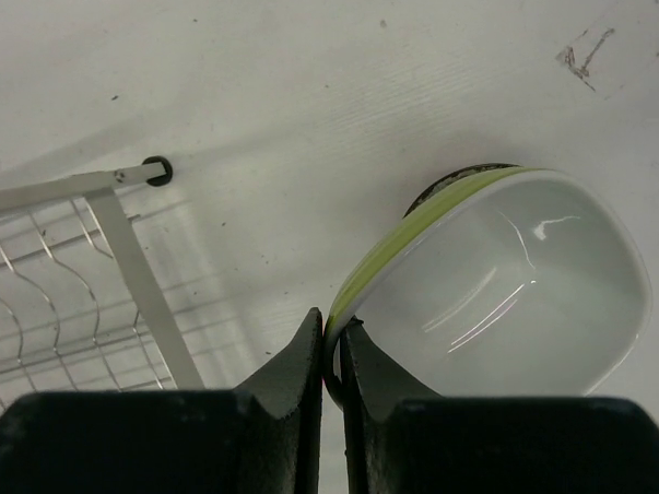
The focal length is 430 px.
Where along the depth axis is the squarish lime green bowl at (x=504, y=281), counting from the camera in cm? Number only. Answer: 16.8
what depth is pixel (x=140, y=240) at
In cm, please. Number only. Answer: 34.6
What's the range from the camera to pixel (x=167, y=260) in cm? Number only. Answer: 34.7
Range to pixel (x=162, y=30) in cm? Number only. Answer: 29.9
What's the depth of pixel (x=198, y=433) in this frame in cm? Number only. Answer: 3.2
